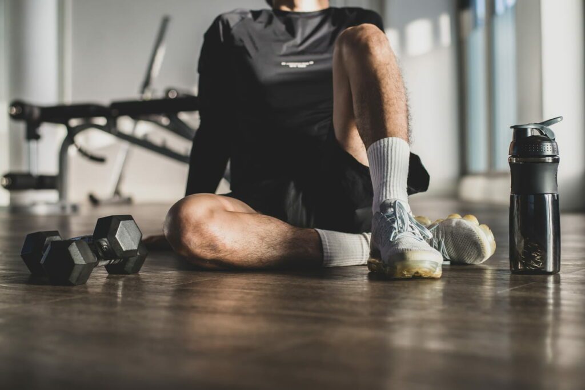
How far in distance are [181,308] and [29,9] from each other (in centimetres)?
481

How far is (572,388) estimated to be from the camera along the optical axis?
469 millimetres

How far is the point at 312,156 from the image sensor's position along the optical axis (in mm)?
1367

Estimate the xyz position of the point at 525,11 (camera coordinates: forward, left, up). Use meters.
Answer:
(3.90, -1.39, 1.10)

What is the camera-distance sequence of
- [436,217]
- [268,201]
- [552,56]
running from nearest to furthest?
[268,201]
[436,217]
[552,56]

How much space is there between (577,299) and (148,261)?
875 millimetres

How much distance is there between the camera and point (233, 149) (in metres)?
1.46

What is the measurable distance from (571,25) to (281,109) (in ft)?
9.15

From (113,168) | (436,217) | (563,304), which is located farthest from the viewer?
(113,168)

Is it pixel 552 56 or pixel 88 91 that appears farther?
pixel 88 91

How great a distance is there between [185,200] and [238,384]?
2.35ft

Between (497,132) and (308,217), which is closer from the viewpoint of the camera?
(308,217)

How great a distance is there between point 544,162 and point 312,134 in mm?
519

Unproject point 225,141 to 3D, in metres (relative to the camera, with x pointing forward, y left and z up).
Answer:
(1.48, 0.15, 0.12)

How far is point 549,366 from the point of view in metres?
0.53

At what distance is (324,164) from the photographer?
1.33 metres

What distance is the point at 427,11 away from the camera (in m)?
6.16

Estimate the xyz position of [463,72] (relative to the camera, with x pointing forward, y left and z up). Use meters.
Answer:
(6.05, -1.58, 1.14)

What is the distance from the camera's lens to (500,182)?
4922 mm

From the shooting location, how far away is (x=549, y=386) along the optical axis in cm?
47

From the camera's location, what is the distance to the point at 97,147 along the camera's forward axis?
22.1ft

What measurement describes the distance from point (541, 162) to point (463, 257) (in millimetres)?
294

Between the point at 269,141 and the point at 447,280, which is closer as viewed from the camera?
the point at 447,280
